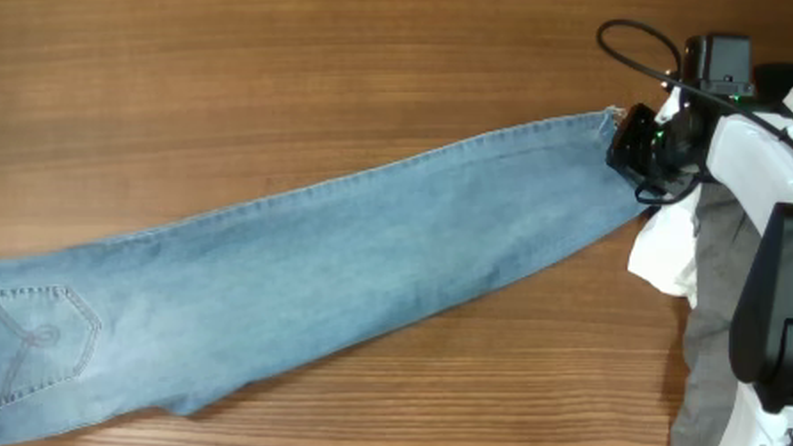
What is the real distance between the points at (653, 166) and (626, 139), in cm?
4.2
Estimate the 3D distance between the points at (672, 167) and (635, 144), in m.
0.057
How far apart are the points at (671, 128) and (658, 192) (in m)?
0.099
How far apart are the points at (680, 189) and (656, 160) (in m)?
0.063
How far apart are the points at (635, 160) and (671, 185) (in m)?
0.050
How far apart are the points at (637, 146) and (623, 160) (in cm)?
2.3
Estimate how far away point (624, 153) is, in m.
0.879
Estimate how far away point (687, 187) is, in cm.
89.5
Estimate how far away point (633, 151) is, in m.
0.880
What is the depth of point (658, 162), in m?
0.850
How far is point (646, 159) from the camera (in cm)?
86.9
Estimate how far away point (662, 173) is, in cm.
86.2
